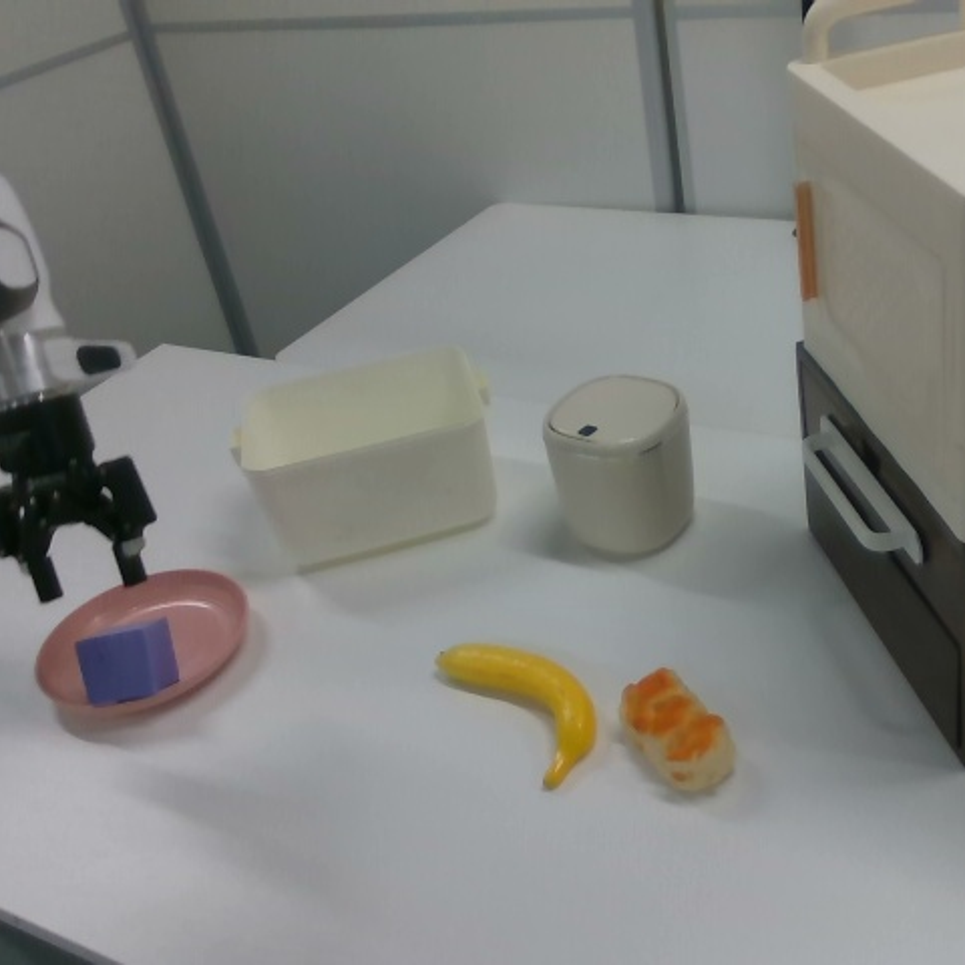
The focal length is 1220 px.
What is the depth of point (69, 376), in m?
0.988
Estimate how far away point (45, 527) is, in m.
1.035
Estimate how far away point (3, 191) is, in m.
0.969
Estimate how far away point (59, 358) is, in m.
0.981
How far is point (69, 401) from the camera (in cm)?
99.8
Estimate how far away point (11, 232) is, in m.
0.922
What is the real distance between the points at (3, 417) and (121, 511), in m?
0.117
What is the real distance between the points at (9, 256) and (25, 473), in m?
0.193
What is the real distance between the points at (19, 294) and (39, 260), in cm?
8.0
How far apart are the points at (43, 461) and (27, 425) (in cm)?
3.1
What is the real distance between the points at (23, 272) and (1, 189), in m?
0.092
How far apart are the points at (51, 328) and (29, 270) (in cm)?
6.2
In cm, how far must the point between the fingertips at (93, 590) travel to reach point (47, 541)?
6.2
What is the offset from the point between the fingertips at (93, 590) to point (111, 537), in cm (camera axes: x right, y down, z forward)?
3.0, -4.6, -3.4
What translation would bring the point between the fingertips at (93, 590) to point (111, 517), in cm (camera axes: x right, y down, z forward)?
2.2, -6.2, -1.6
